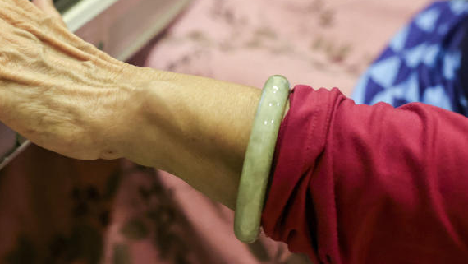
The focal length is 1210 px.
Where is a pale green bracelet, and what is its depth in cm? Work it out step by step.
Pixel: (259, 158)
Opposite edges: (241, 240), (277, 76)
Size in the image = √((277 - 241)² + (240 - 76)²) = 168 px
Actual size ≈ 8.4 cm
Distance from the camera = focal length × actual size / size in the image = 1210 × 8.4 / 168 = 60.5 cm
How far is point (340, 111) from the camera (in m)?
0.615
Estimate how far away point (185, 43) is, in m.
0.835
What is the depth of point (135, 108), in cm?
62.8
